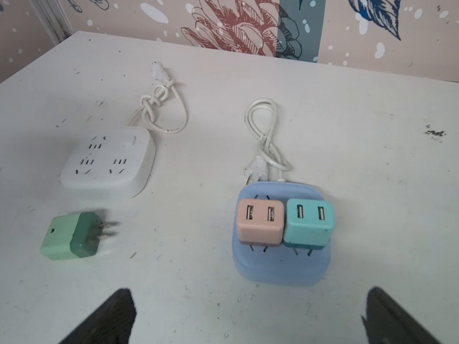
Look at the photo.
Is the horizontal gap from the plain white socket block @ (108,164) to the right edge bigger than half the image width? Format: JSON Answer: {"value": "yes"}
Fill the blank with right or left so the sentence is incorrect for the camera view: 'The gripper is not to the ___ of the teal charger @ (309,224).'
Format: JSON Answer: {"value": "left"}
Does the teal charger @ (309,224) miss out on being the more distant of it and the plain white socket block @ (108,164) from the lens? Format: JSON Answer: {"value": "yes"}
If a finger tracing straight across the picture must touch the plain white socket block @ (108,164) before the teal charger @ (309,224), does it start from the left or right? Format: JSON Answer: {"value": "left"}
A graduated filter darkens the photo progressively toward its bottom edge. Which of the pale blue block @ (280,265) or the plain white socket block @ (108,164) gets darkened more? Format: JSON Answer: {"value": "the pale blue block"}
